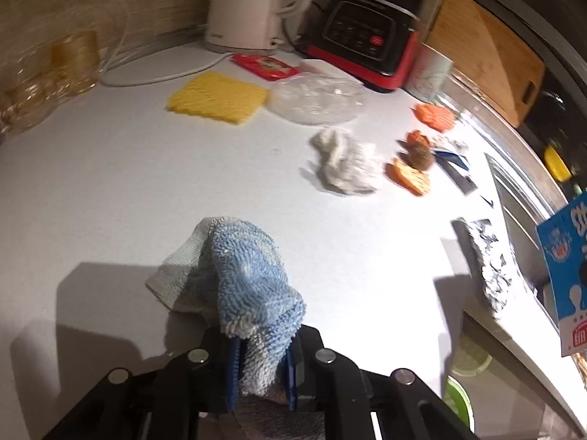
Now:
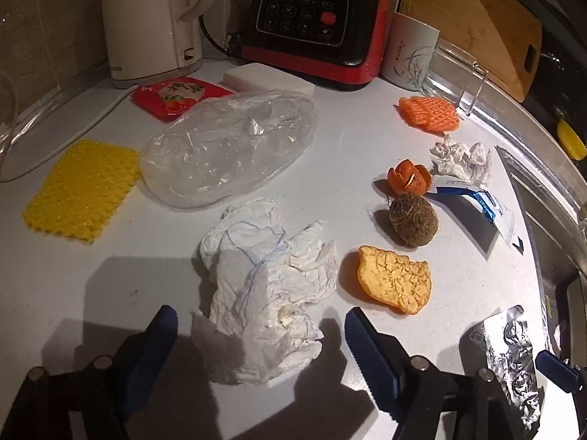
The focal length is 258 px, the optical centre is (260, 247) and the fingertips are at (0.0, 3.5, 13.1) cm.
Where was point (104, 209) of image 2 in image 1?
[247, 109]
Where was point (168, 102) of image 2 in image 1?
[266, 69]
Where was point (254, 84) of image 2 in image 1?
[324, 72]
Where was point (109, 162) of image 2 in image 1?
[243, 87]
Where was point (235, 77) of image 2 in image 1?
[310, 65]
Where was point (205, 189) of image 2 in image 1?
[315, 114]
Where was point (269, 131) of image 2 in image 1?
[348, 96]
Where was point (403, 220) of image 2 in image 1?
[415, 154]
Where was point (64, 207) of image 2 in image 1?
[211, 103]
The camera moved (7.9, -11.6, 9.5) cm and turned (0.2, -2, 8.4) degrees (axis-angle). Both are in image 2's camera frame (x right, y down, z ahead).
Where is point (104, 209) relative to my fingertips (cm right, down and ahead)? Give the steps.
Same point in image 1: (247, 109)
Lens distortion: too large to triangulate
Depth ≈ 15.1 cm
Right of the camera ≈ -10.6 cm
Down from the camera ≈ -2.6 cm
Offset = (right, down, depth) - fingertips = (-10.6, -2.6, 15.1) - (0.0, 3.5, 13.1) = (-10.6, -6.1, 2.0) cm
Between the fingers? no
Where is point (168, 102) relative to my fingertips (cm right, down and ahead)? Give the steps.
Same point in image 1: (266, 69)
Lens distortion: too large to triangulate
Depth ≈ 23.1 cm
Right of the camera ≈ -9.8 cm
Down from the camera ≈ -15.4 cm
Offset = (right, down, depth) - fingertips = (-9.8, -15.4, 23.1) - (0.0, 3.5, 13.1) = (-9.8, -18.9, 10.0) cm
Between the fingers? no
